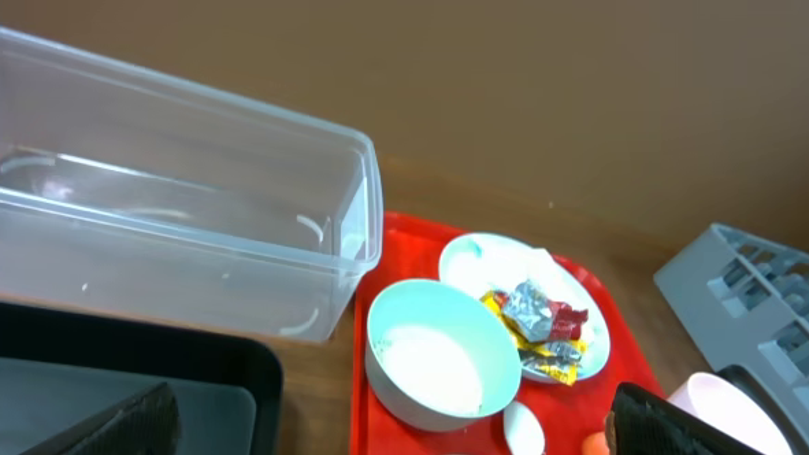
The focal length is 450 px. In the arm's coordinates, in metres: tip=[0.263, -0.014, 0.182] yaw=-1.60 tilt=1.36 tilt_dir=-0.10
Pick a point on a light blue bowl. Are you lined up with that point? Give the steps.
Light blue bowl: at (419, 302)
Spot straight below the gripper: below the picture
Offset right in the picture ≈ 0.077 m
Offset up in the picture ≈ 0.205 m
Picture right, in the arm's axes = (cos(yaw), sin(yaw)) = (cos(-1.60), sin(-1.60)) = (-0.029, -1.000)
Picture up, in the arm's axes = (-sin(yaw), cos(yaw)) = (1.000, -0.029)
Move = offset right × picture right + offset up × picture up = 0.077 × (-0.029, -1.000) + 0.205 × (1.000, -0.029) = (0.203, -0.083) m
Goal = tip + move = (0.263, -0.014) + (0.203, -0.083) = (0.466, -0.097) m
Length of the move = √(0.203² + (-0.083)²) = 0.219 m
Lined up (within 0.02 m)? 0.219 ≥ 0.02, so no
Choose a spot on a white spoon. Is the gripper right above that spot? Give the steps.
White spoon: at (523, 431)
Spot straight below the gripper: below the picture
Offset right in the picture ≈ 0.167 m
Offset up in the picture ≈ 0.121 m
Picture right, in the arm's axes = (cos(yaw), sin(yaw)) = (cos(-1.60), sin(-1.60)) = (-0.029, -1.000)
Picture up, in the arm's axes = (-sin(yaw), cos(yaw)) = (1.000, -0.029)
Move = offset right × picture right + offset up × picture up = 0.167 × (-0.029, -1.000) + 0.121 × (1.000, -0.029) = (0.116, -0.171) m
Goal = tip + move = (0.263, -0.014) + (0.116, -0.171) = (0.379, -0.185) m
Length of the move = √(0.116² + (-0.171)²) = 0.207 m
Lined up (within 0.02 m)? 0.207 ≥ 0.02, so no
